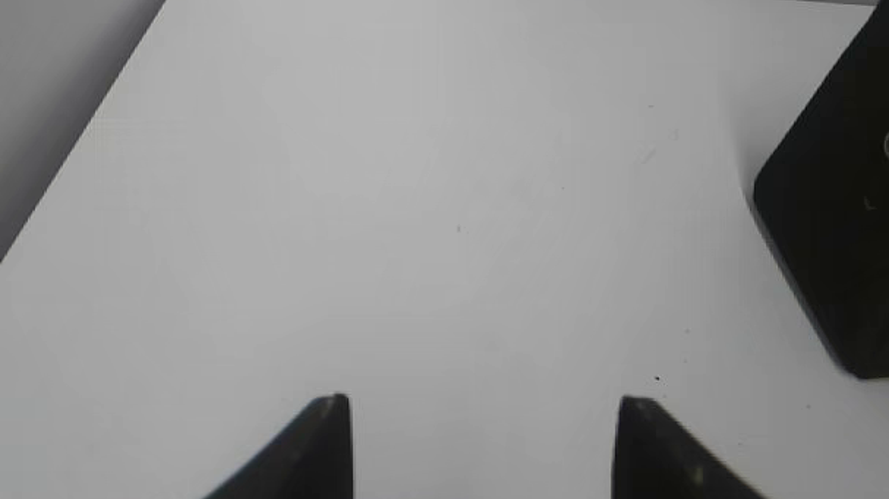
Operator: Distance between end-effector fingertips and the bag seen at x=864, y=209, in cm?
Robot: 33.9 cm
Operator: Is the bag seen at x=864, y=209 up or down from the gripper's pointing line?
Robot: down
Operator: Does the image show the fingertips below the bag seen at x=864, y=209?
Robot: yes
